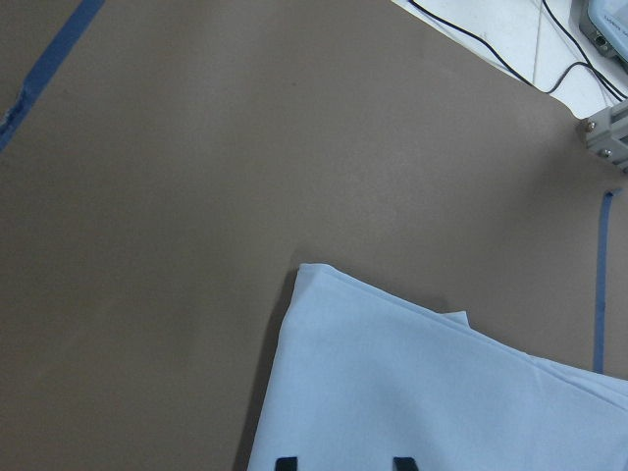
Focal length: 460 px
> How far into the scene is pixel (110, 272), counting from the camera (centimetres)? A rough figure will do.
22
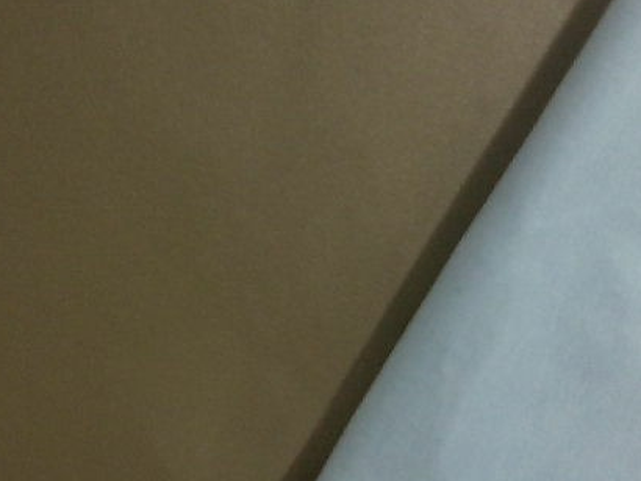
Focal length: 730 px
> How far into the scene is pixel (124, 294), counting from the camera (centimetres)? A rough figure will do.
14
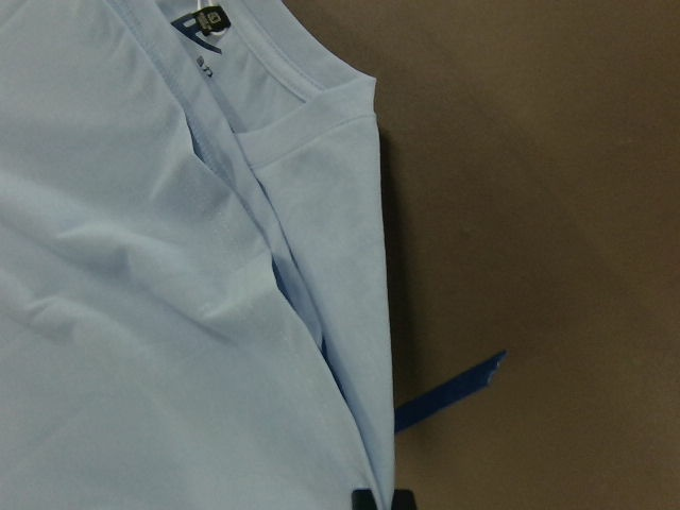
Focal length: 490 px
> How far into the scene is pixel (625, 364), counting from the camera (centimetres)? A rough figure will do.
21
